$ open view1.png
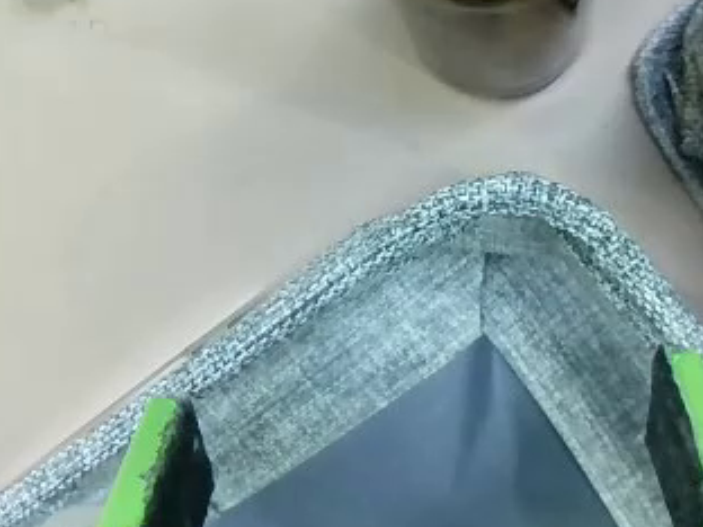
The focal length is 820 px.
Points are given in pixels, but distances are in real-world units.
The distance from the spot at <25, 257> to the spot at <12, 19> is 9.1 cm.
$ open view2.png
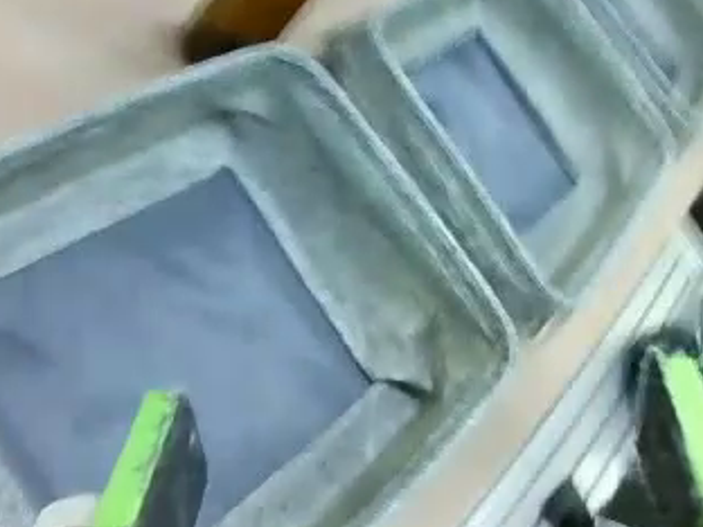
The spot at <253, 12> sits 46.2 cm from the camera.
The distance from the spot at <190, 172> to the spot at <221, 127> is 3.6 cm.
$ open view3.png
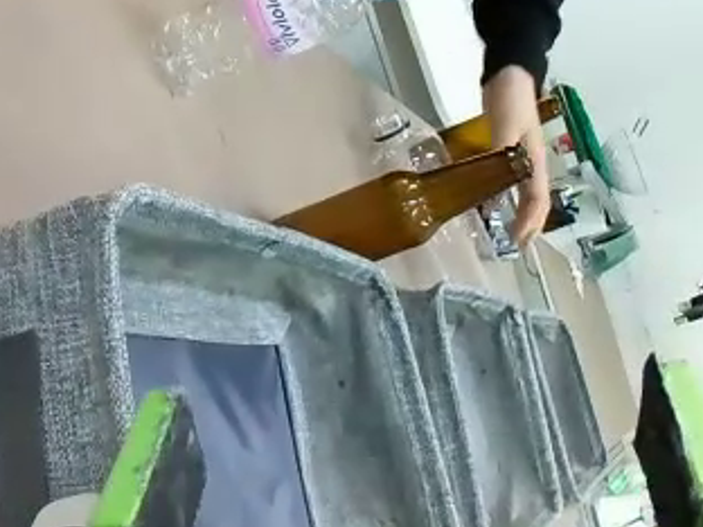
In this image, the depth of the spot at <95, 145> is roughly 43.5 cm.
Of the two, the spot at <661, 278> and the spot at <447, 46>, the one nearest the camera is the spot at <447, 46>.
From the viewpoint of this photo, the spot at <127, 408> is 25.6 cm away.
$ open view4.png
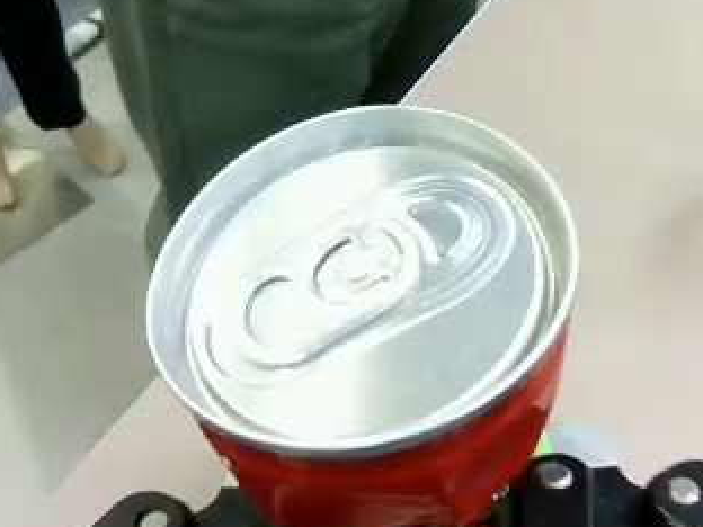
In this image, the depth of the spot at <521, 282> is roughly 9.2 cm.
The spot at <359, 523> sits 9.3 cm from the camera.
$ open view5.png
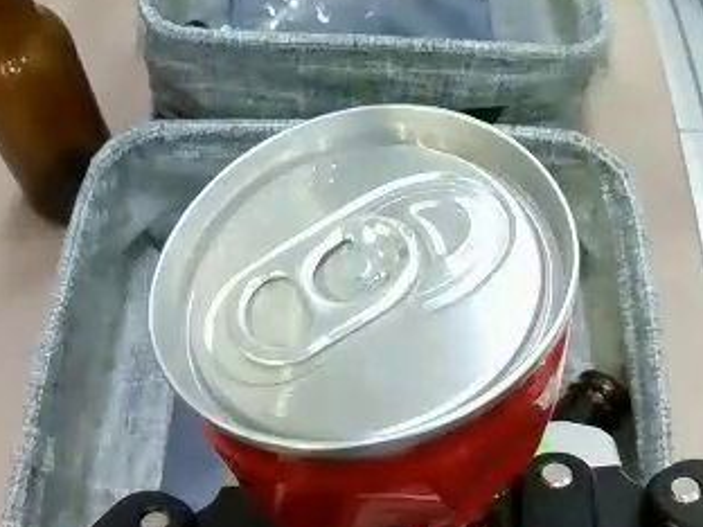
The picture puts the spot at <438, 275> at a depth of 9.2 cm.
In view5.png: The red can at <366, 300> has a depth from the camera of 9.1 cm.
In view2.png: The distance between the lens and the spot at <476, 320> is 45.4 cm.
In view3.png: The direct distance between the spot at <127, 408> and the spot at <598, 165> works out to 223.3 cm.
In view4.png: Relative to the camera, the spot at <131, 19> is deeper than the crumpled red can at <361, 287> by 40.3 cm.
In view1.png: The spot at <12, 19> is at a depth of 27.9 cm.
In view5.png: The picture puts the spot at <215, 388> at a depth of 8.8 cm.
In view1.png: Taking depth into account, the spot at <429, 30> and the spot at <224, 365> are 8.7 cm apart.
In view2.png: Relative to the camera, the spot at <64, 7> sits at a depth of 46.8 cm.
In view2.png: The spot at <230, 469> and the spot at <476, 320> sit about 15.7 cm from each other.
